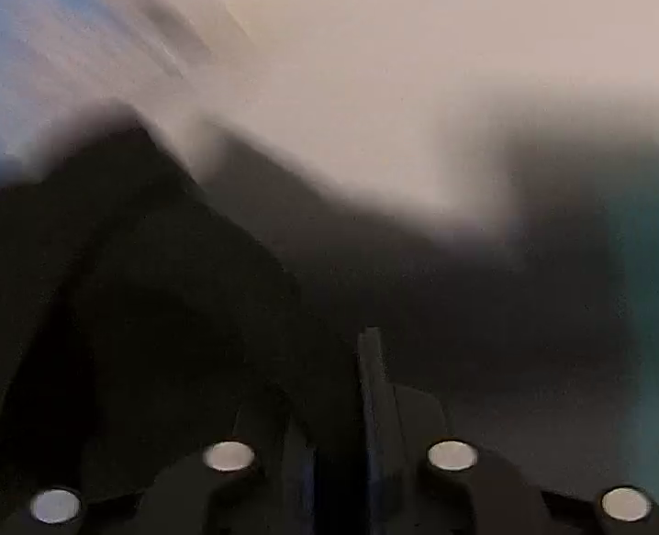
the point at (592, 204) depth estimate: 23 cm
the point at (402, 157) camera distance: 26 cm
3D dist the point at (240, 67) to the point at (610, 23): 16 cm
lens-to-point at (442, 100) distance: 23 cm
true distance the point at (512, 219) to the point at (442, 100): 7 cm
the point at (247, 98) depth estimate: 26 cm
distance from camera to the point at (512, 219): 26 cm
